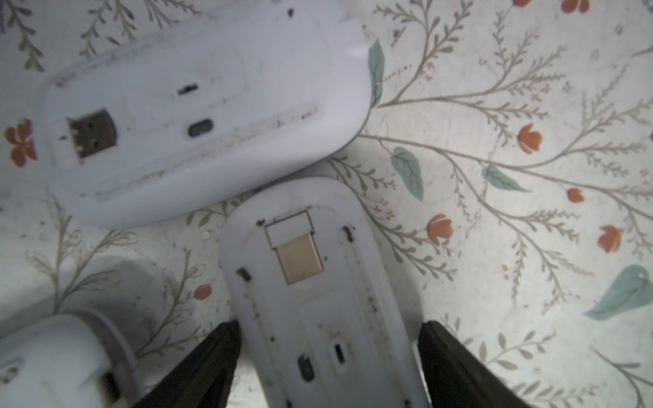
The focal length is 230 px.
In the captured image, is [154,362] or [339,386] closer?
[339,386]

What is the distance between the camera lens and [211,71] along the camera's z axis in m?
0.069

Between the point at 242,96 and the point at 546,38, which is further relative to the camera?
the point at 546,38

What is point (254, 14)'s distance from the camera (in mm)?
68

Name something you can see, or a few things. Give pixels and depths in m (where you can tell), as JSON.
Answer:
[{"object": "mouse", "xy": [318, 283]}, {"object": "floral table", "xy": [495, 247], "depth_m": 0.099}]

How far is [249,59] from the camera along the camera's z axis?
6.9 cm

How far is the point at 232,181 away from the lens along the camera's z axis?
0.074 meters

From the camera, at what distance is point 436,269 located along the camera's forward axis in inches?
3.89

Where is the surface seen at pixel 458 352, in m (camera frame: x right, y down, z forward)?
(0.043, 0.046, 0.075)

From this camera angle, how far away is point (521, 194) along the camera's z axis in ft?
0.325

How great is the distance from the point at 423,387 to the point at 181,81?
0.394 ft

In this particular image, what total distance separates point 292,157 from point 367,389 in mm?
74

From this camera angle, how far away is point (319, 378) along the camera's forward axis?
0.244 ft

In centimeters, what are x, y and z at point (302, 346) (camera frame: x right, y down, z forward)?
(-0.8, 4.4, 7.5)

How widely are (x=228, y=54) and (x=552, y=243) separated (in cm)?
14.5

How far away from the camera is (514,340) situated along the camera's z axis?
10.1 centimetres

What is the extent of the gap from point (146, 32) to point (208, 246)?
3.32 inches
